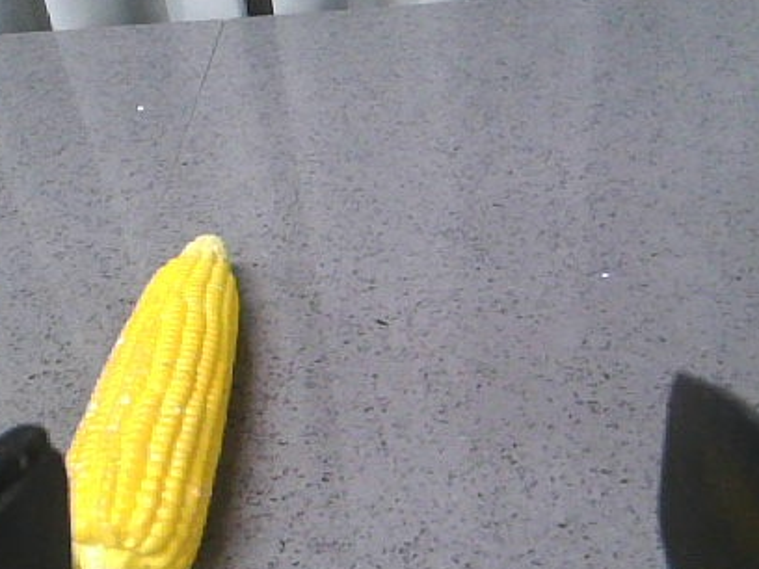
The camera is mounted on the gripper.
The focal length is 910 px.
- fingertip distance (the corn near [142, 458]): 204 millimeters.
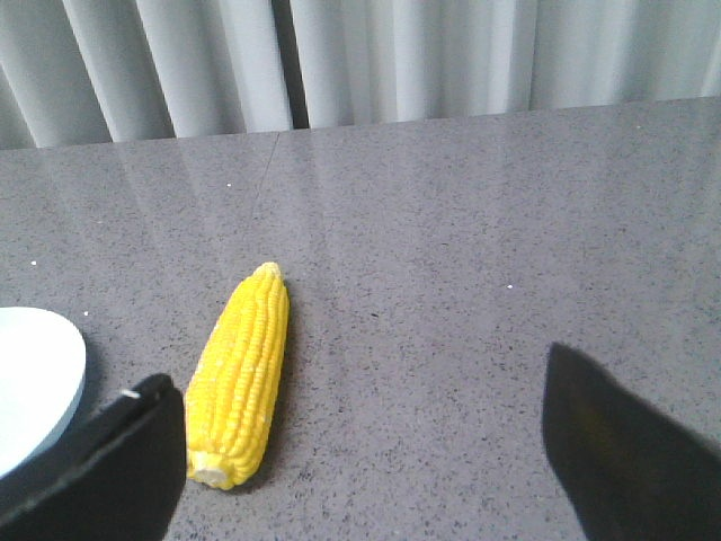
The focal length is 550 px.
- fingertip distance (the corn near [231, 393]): 207 millimeters.
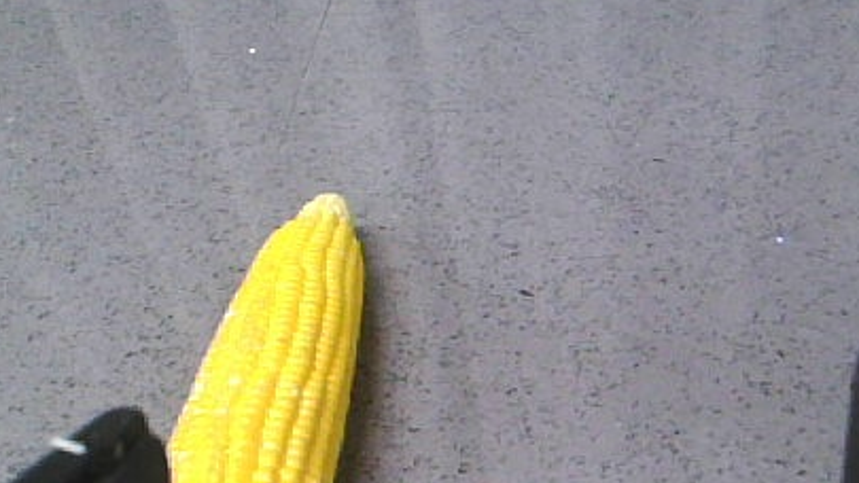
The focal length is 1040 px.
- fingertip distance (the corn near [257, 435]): 208 millimeters.
